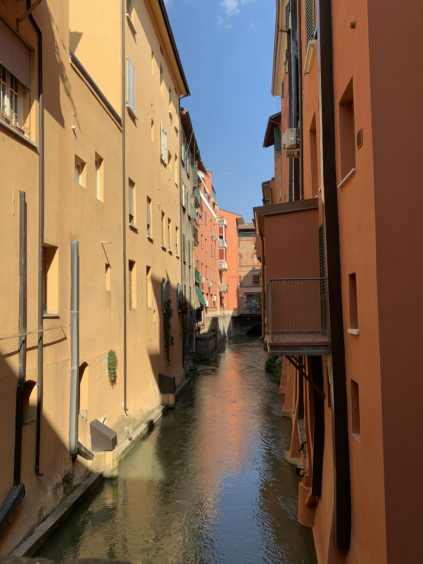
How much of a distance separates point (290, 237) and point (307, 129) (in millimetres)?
2754

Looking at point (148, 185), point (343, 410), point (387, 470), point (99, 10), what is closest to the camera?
point (387, 470)

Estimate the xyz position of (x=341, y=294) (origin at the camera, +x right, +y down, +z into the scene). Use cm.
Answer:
(165, 16, 613)

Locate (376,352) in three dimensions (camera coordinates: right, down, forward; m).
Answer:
(1.53, 0.66, 4.46)

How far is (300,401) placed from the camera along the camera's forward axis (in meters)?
12.0

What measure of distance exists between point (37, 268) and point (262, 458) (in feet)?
25.3

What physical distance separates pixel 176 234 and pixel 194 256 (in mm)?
9833

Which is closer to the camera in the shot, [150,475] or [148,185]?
[150,475]

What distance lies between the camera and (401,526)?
4121 mm

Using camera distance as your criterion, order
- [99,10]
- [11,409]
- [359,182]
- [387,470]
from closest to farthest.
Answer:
[387,470] → [359,182] → [11,409] → [99,10]

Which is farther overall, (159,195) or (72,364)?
(159,195)

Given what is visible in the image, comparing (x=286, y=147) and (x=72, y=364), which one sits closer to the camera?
(x=72, y=364)

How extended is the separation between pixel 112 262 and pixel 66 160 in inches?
148

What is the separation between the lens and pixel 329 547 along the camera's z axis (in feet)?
19.8

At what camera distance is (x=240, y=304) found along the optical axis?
61.2 metres

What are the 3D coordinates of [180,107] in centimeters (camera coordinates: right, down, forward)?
(-167, -929, 2586)

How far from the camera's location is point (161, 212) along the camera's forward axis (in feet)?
64.5

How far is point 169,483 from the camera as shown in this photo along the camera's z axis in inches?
426

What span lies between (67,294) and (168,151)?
46.3 ft

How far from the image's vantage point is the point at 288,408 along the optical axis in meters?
16.5

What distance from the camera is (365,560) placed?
475 centimetres

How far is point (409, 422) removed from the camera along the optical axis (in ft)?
13.9

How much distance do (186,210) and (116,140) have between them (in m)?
14.2
